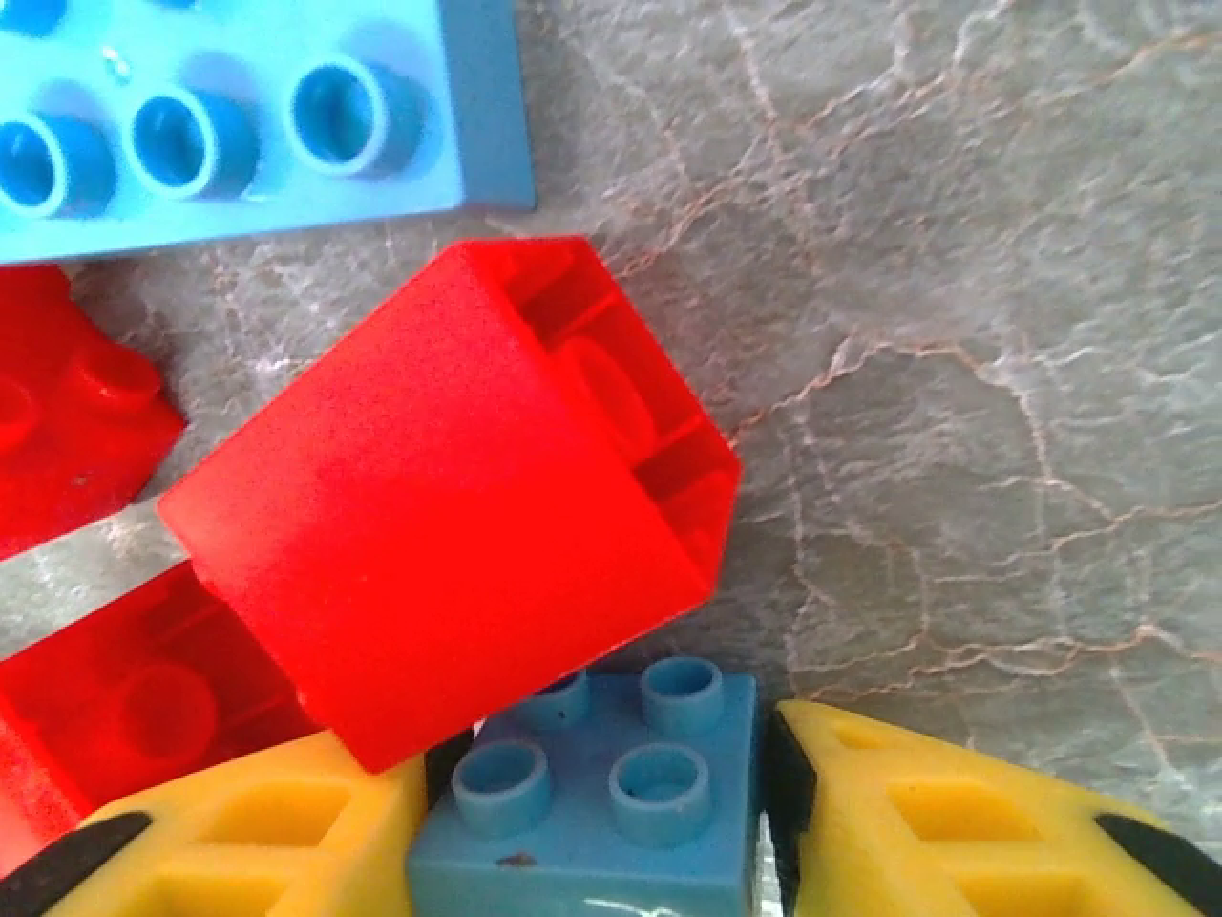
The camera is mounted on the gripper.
If the photo were rotated 180 degrees, which side of the tilted red lego located at 459,574 would the larger light blue brick located at 249,115 be on, right or left?
=> right
Looking from the bottom of the picture upward, is the tilted red lego located at 459,574 seen later than the larger light blue brick located at 249,115?
=> no
Which side of the frame, left or right, holds the larger light blue brick located at 249,115?
=> left
